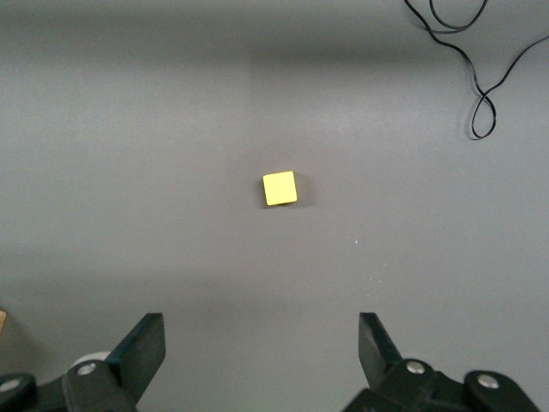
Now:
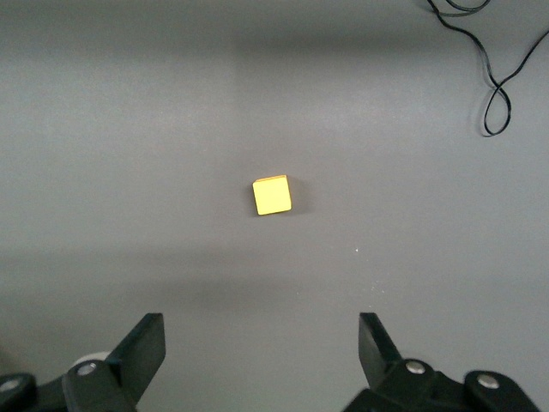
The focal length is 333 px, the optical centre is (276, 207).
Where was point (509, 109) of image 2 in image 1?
[494, 115]
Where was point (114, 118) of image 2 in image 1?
[139, 118]
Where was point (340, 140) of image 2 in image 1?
[342, 140]
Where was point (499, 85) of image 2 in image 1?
[485, 94]
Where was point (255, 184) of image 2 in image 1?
[265, 177]
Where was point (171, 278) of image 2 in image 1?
[185, 265]
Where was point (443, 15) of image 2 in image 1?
[435, 33]
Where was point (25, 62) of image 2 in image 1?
[63, 67]
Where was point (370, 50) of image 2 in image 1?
[369, 61]
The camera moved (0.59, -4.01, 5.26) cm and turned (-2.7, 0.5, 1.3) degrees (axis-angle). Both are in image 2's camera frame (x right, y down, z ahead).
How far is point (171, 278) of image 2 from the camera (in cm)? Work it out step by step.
Match in image 1: (185, 265)
Lens distortion: small
With the camera's turn undone = (185, 265) rotated by (2.7, -0.5, -1.3) degrees = (184, 251)
Disparity in y = 251 - 278 = -27 px
Pixels from centre = 251 - 207 = 44 px
Depth = (focal length * move down - pixels from centre * move ahead) / disparity = (333 * (-4.01) - 44 * 5.26) / (-27) = (-1335.33 - 231.44) / (-27) = -1566.77 / (-27) = 58.0 cm
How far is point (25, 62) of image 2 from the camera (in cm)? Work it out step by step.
Match in image 1: (63, 67)
Lens distortion: small
With the camera's turn undone = (63, 67) rotated by (2.7, -0.5, -1.3) degrees = (51, 52)
Disparity in x = 51 - 25 = 26 px
Pixels from centre = 51 - 276 = -225 px
Depth = (focal length * move right - pixels from centre * move ahead) / disparity = (333 * 0.59 - (-225) * 5.26) / 26 = (196.47 - (-1183.5)) / 26 = 1379.97 / 26 = 53.1 cm
